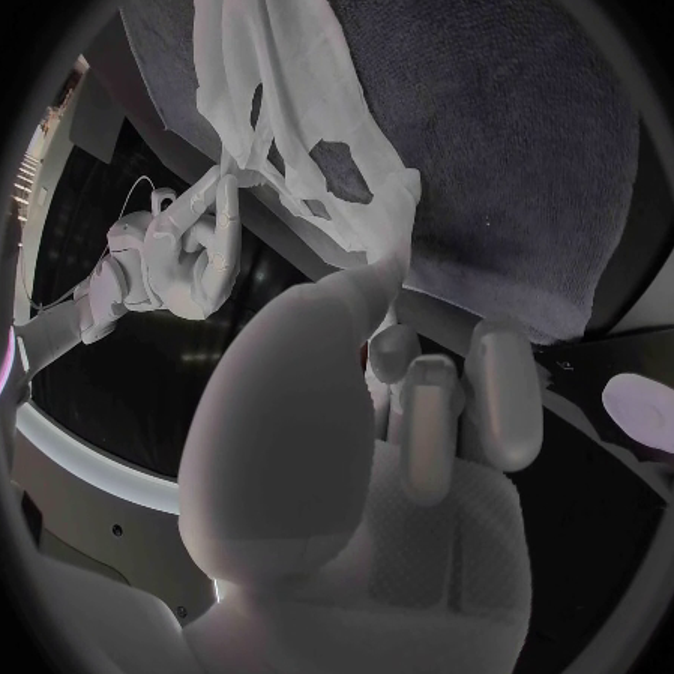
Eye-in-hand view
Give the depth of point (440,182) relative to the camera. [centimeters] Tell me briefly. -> Measured from the camera, point (440,182) is 7.3 cm away.
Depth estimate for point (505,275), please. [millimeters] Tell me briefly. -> Measured from the camera, point (505,275) is 88 mm away.
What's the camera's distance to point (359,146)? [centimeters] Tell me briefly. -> The range from the camera to point (359,146) is 8.1 cm.
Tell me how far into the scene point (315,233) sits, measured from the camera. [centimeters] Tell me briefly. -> Along the camera's viewing axis, point (315,233) is 25.0 cm out.
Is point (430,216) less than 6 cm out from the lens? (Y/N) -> N
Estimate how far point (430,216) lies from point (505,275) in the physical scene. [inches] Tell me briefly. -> The Euclidean distance from point (505,275) to point (430,216) measures 2.0 in.
